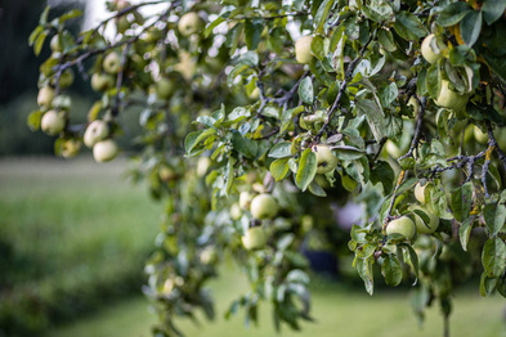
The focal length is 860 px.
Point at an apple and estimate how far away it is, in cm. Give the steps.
Position in the image: (451, 98)
Opposite edges: (439, 90), (464, 107)
Apparent span = sqrt((464 - 439)**2 + (107 - 90)**2) = 30 px
Actual span ~ 5.5 cm
Depth = focal length * actual span / apparent span = 860 * 5.5 / 30 = 157.7 cm
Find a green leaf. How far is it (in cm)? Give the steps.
Position in the image: (305, 170)
Opposite edges: (301, 191), (309, 149)
Apparent span = sqrt((309 - 301)**2 + (191 - 149)**2) = 43 px
Actual span ~ 7.9 cm
Depth = focal length * actual span / apparent span = 860 * 7.9 / 43 = 158.0 cm
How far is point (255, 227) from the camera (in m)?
2.146
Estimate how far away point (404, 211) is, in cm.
167.7
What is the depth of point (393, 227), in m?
1.647
